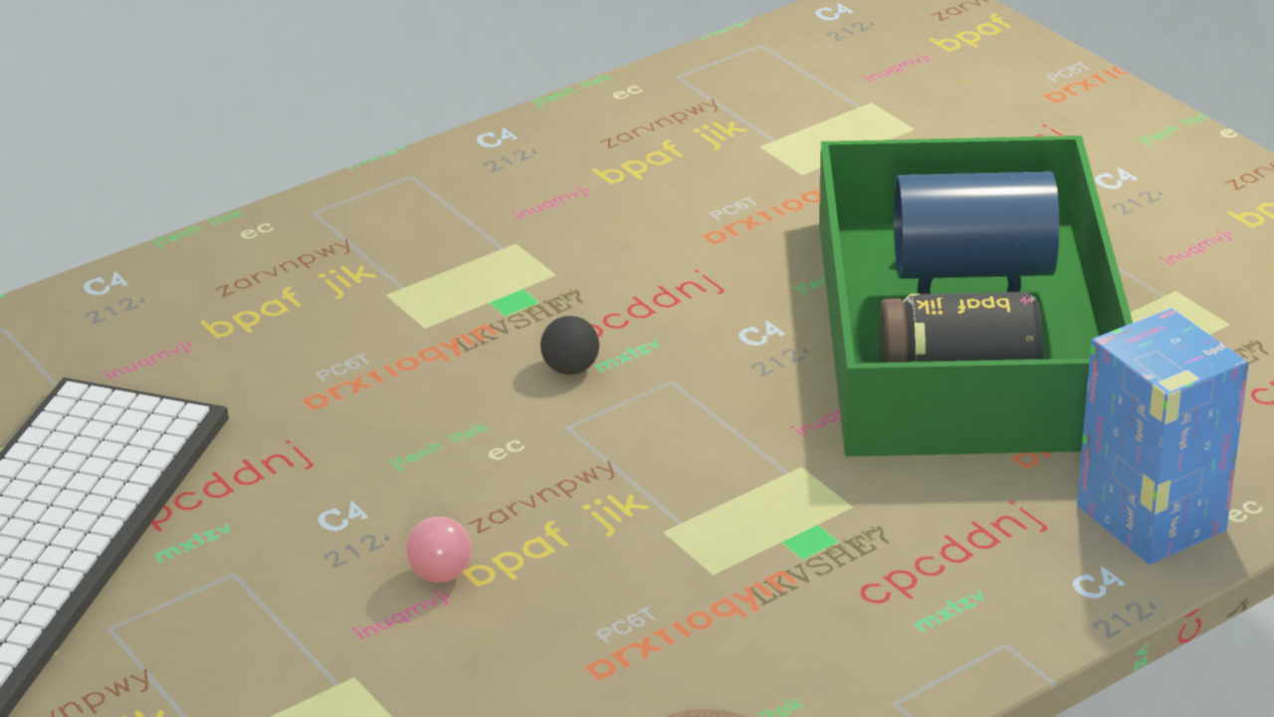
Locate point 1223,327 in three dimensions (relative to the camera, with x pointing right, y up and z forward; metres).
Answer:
(0.431, 0.023, 1.989)

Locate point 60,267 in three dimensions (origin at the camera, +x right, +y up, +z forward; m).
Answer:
(-0.704, 0.111, 3.302)

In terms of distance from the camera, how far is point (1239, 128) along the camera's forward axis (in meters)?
3.507

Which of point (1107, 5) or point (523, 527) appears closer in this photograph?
point (523, 527)

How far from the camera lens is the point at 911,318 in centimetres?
188.2

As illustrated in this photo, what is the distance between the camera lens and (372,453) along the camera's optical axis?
1.887 meters

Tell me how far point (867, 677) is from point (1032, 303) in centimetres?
33.8

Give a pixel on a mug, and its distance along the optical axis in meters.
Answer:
(975, 226), 1.933 meters

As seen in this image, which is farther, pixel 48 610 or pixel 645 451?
pixel 645 451

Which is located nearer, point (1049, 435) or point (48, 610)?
point (48, 610)

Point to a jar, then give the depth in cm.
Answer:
[960, 328], 187.6 cm

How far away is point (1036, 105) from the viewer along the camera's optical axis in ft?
7.412

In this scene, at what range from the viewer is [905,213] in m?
1.934

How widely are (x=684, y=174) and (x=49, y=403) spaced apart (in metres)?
0.556

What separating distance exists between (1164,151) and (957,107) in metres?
0.178

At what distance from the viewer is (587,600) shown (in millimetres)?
1752

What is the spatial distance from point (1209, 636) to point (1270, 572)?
0.957m

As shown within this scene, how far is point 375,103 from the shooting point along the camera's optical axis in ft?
11.855

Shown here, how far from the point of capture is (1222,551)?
1.779 m
